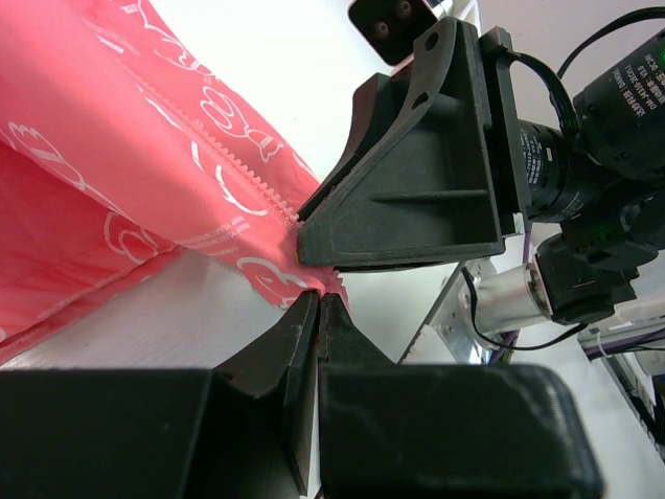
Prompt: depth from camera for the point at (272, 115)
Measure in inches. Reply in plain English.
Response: Around 15.0 inches.

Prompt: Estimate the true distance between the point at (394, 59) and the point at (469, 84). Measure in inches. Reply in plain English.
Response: Looks like 3.3 inches.

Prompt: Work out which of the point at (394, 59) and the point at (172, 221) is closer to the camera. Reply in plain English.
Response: Looks like the point at (172, 221).

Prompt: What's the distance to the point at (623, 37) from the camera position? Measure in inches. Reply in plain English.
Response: I'd estimate 21.5 inches.

